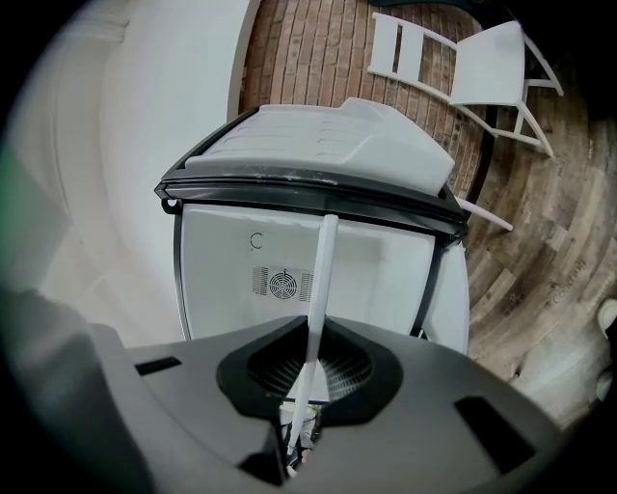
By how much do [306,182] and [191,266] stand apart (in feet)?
0.81

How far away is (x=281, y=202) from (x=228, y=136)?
22.1cm

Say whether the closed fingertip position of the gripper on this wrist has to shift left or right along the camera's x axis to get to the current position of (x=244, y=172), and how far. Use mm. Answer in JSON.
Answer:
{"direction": "left", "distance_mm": 67}

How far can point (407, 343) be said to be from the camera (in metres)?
0.06

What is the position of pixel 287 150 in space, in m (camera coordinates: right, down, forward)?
(-0.034, -0.140, 0.192)

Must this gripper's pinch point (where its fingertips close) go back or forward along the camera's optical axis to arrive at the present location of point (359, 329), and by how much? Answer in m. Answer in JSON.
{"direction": "back", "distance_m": 0.027}

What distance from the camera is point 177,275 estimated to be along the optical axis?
0.666 ft

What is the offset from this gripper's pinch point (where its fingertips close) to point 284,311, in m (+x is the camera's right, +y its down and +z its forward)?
(-0.072, 0.147, 0.311)

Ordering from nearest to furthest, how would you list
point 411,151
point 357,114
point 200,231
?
1. point 411,151
2. point 200,231
3. point 357,114

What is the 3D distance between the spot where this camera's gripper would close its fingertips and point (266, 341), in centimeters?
4.3

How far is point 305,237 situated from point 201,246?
0.25 m

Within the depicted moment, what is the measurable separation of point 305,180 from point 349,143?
0.15 metres

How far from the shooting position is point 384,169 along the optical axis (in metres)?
0.15

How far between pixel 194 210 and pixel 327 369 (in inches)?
10.71

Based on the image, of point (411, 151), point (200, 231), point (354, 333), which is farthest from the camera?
point (200, 231)

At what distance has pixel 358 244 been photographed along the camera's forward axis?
1.235 feet

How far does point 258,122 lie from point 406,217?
1.178 ft

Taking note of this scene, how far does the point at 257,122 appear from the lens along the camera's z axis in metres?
0.27

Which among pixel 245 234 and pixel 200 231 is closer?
pixel 200 231

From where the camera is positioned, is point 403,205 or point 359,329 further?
point 403,205

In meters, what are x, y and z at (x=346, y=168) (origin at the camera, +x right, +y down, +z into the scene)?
(0.040, -0.086, 0.150)

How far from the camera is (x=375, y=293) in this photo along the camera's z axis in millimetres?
338

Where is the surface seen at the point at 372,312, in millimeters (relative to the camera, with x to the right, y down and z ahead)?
(155, 167, 331)

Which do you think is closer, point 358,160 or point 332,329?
point 332,329

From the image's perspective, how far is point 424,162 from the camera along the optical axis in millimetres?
132

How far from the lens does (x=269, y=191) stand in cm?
14.7

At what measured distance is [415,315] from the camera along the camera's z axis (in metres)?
0.20
